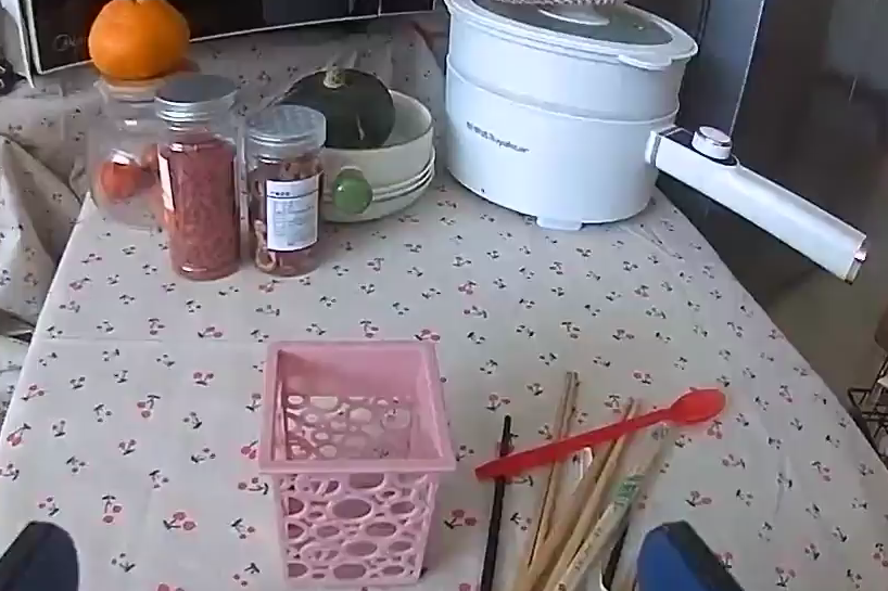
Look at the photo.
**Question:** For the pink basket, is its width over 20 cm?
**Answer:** no

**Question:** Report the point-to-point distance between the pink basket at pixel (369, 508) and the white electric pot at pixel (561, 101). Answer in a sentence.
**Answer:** A string stretched from the pink basket at pixel (369, 508) to the white electric pot at pixel (561, 101) would measure 37.5 cm.

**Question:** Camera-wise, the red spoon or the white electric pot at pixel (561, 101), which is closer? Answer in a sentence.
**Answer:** Measured from the camera, the closer of the red spoon and the white electric pot at pixel (561, 101) is the red spoon.

